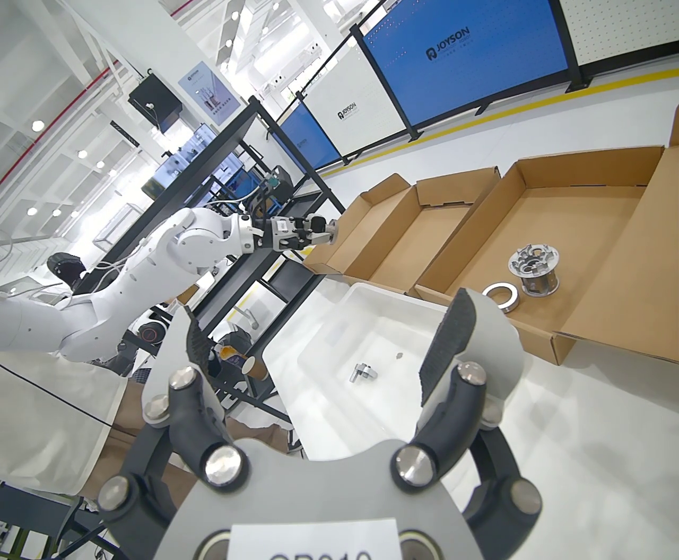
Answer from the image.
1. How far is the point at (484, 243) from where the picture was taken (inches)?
19 in.
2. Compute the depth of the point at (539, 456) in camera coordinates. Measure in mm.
249 mm.
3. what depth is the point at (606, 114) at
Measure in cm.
107 cm.
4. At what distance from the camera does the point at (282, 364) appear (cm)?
66 cm.
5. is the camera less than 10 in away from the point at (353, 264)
No.
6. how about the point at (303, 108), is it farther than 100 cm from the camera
Yes.
